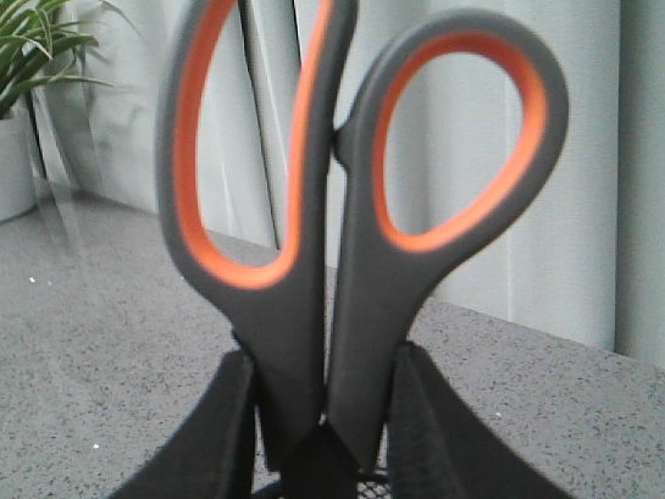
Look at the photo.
| depth difference (point (577,292) farther than point (305,142)) | 30.0 centimeters. |
| front-most of point (642,476), point (165,453) | Point (165,453). |
| 3D distance between point (642,476) and point (140,115) | 63.6 centimeters. |
